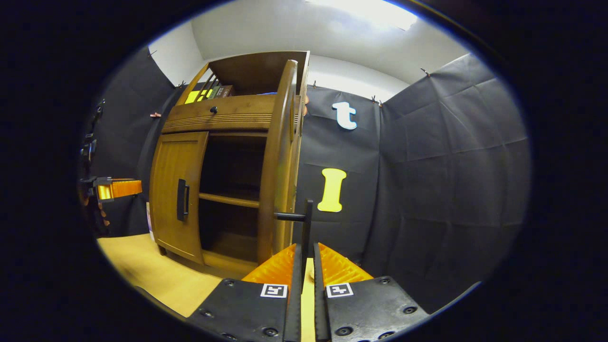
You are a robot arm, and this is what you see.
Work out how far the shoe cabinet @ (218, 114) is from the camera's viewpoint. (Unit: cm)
About 24.3 cm
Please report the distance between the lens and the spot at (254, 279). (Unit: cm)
About 6.5 cm
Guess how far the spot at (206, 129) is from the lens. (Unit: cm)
About 23.8 cm
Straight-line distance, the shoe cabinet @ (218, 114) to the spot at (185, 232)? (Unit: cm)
About 27.2 cm
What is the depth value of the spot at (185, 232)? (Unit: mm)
About 204 mm
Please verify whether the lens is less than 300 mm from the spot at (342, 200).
No
